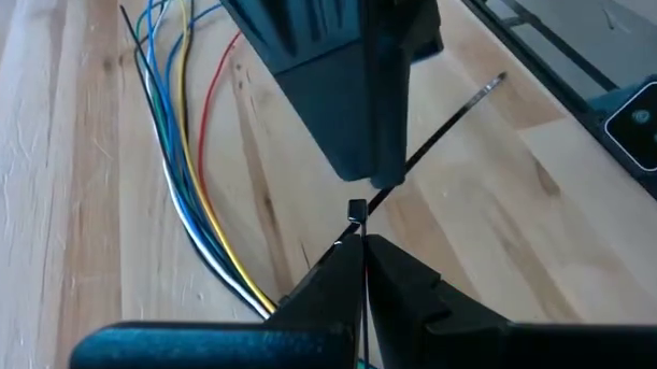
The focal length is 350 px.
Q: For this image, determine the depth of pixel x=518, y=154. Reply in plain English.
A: Roughly 23.9 centimeters.
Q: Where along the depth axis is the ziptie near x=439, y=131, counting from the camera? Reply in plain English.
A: About 24.8 centimeters.
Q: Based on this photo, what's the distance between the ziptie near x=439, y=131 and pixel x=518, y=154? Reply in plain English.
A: 5.6 centimeters or so.
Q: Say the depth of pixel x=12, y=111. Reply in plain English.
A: It's about 24.7 centimeters away.
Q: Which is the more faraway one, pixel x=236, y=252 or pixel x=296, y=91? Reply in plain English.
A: pixel x=236, y=252
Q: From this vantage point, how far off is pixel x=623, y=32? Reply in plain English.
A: Approximately 181.9 centimeters.
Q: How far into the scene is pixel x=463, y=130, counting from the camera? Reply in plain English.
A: 24.9 centimeters or so.
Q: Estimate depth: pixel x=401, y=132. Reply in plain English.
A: Around 12.5 centimeters.
